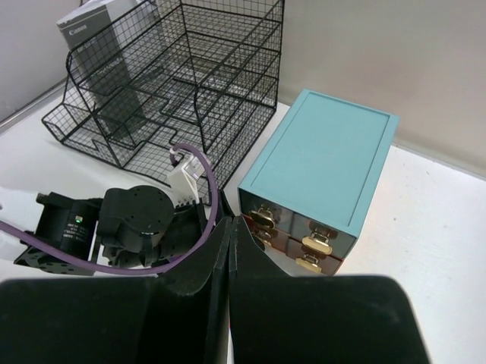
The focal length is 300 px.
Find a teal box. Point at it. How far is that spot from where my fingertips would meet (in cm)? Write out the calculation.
Where the fingertips would meet: pixel (233, 222), depth ≈ 14.9 cm
Teal box: pixel (311, 181), depth ≈ 39.7 cm
Forward = object depth - fingertip depth = 39.7 - 14.9 = 24.8 cm
Right of the fingertips ≈ 9.4 cm
Down from the fingertips ≈ -2.3 cm
Straight-line distance = √(forward² + right² + down²) = √(24.8² + 9.4² + (-2.3)²) = 26.6 cm
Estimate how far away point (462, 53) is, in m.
0.451
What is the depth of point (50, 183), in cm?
59.7
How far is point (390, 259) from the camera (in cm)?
48.1
